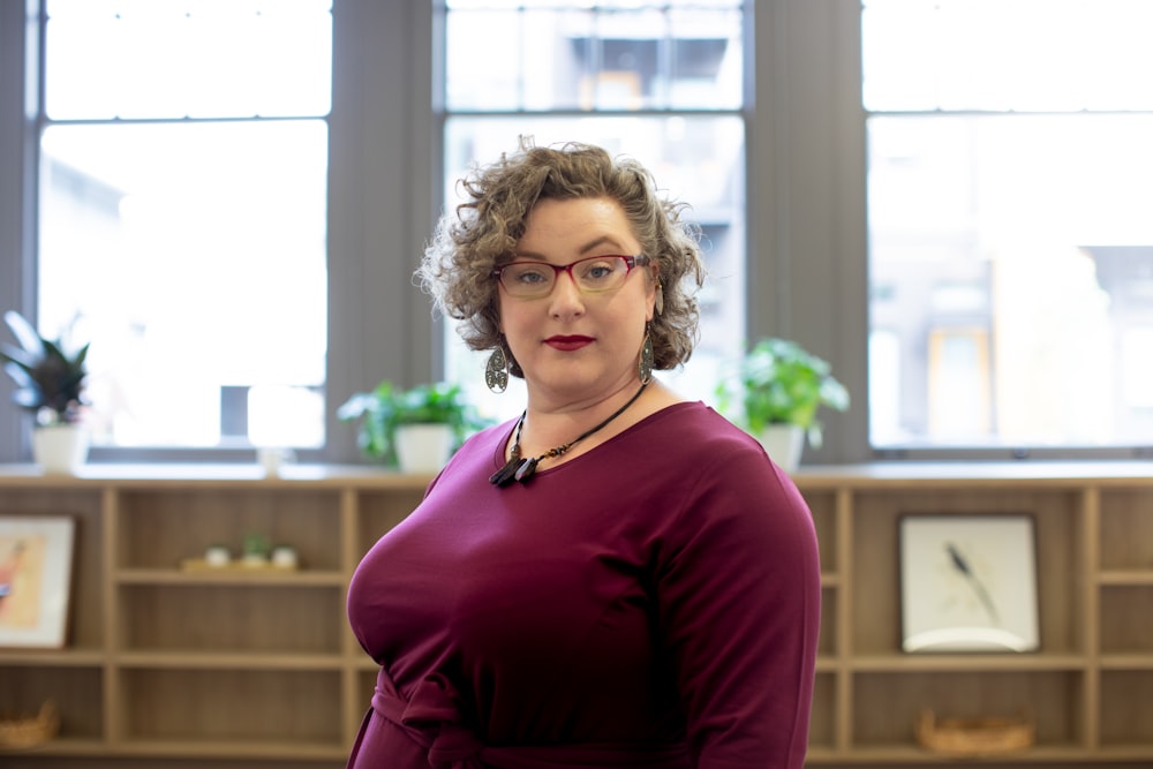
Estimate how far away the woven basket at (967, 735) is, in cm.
339.3
